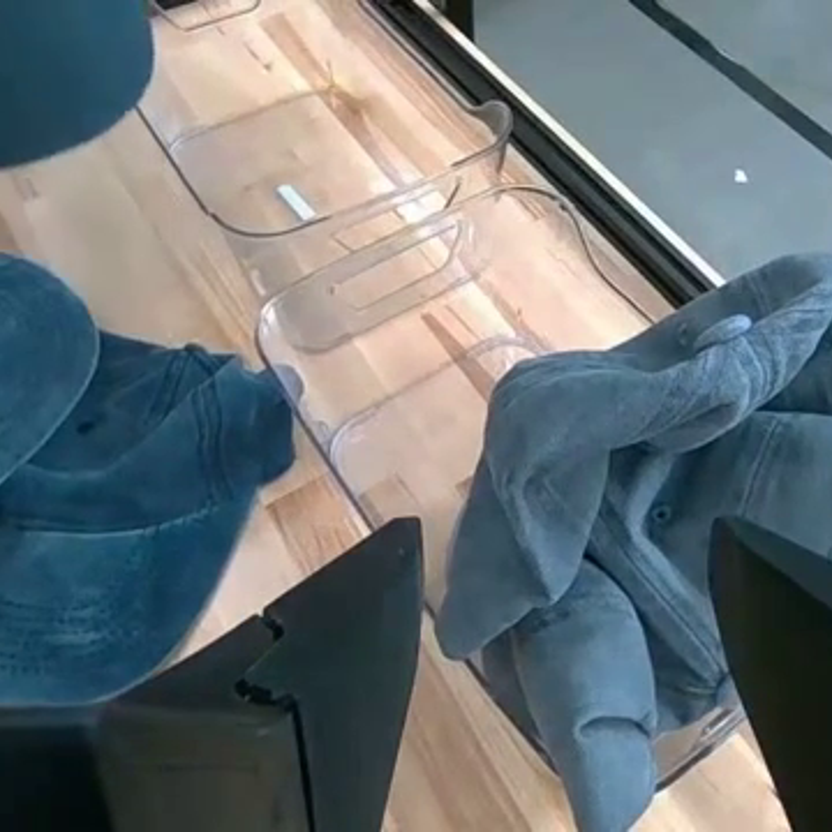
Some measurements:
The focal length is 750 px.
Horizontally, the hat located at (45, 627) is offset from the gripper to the left.
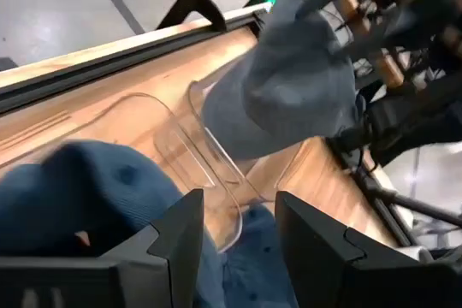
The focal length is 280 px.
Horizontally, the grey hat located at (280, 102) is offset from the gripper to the right.
